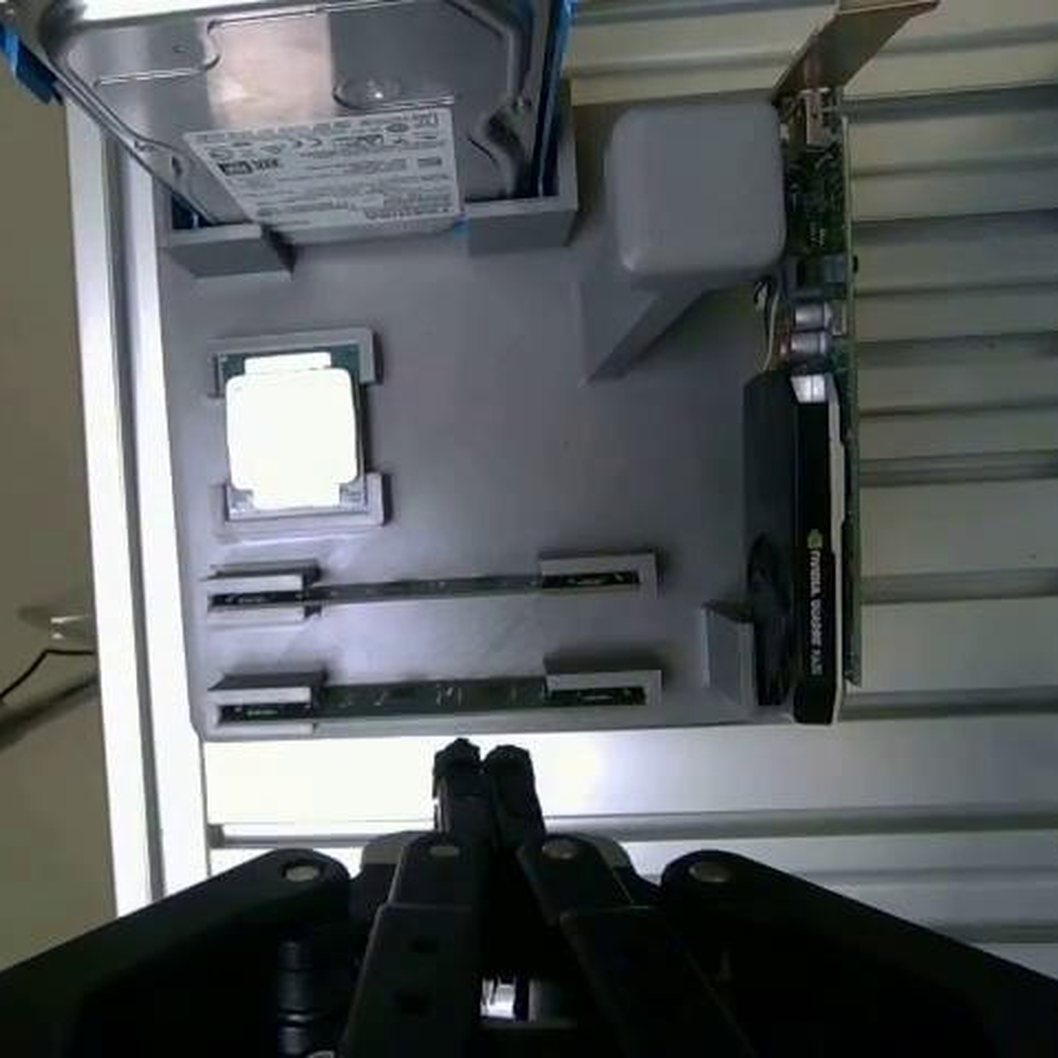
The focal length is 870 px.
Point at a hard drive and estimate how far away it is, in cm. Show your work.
Position in the image: (333, 120)
Edge pixels: (98, 121), (549, 121)
Span in the image = 549 - 98 = 451 px
True span ≈ 10.7 cm
Distance = focal length * true span / span in the image = 870 * 10.7 / 451 = 20.6 cm
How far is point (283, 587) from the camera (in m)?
0.275
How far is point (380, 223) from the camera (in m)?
0.269
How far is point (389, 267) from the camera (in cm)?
29.1
